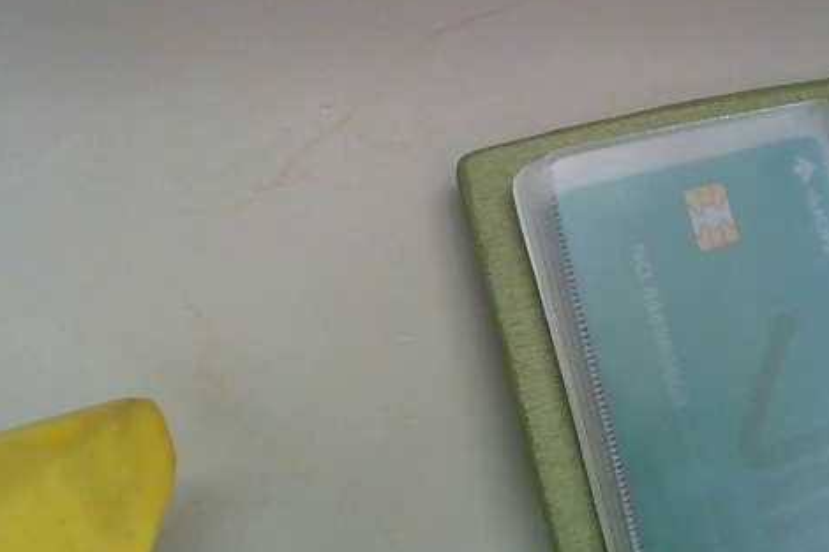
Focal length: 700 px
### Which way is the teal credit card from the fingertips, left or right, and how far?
right 39 mm

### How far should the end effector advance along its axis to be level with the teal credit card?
24 mm

